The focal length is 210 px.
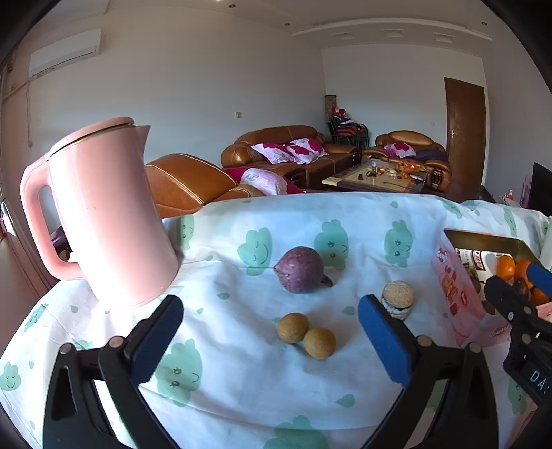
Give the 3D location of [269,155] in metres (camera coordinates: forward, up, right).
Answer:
(2.232, 0.894, 0.003)

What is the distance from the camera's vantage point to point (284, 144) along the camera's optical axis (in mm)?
2711

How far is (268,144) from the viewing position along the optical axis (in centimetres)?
233.3

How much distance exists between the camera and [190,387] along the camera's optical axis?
0.129 metres

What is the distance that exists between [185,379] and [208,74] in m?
2.800

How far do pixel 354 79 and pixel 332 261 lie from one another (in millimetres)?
4666

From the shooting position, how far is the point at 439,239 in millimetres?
205

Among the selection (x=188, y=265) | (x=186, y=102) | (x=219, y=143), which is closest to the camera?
(x=188, y=265)

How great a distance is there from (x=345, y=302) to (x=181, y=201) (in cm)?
103.5

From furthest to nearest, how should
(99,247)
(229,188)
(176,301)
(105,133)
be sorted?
(229,188), (99,247), (105,133), (176,301)

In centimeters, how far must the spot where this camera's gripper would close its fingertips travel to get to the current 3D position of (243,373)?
7.7

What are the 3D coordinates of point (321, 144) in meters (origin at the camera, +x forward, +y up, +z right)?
(3.271, 1.544, 0.881)

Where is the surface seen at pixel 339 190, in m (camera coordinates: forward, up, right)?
(1.546, 0.350, 0.537)

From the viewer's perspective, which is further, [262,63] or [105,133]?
[262,63]

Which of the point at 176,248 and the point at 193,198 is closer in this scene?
the point at 176,248

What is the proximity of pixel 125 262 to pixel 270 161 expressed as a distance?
220.2cm

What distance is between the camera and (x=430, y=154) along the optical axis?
2.480m

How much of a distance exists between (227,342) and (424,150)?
12.601 feet

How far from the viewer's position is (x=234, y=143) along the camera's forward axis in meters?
2.496

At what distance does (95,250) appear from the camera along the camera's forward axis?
172 millimetres

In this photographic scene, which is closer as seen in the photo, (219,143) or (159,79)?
(159,79)

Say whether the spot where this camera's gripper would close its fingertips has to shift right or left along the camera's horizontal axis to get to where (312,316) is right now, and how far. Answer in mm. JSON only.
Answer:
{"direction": "right", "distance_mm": 41}

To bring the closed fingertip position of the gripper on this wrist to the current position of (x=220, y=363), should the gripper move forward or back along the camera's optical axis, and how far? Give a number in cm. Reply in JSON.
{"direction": "forward", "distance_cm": 1.9}

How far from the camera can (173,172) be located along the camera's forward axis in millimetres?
1021

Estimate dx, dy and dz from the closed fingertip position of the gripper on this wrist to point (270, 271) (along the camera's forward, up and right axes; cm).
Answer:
(12.3, -0.9, 0.2)

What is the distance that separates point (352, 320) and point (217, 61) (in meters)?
2.958

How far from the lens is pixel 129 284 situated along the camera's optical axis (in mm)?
203
